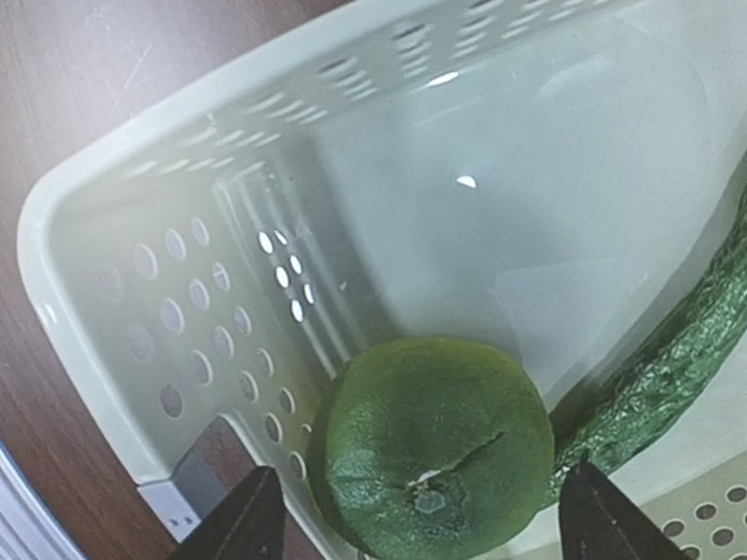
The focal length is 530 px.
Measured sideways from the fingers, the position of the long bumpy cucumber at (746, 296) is 0.104 m right.
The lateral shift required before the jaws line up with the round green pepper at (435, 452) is 0.004 m right.
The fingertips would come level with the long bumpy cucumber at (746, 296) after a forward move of 0.058 m.
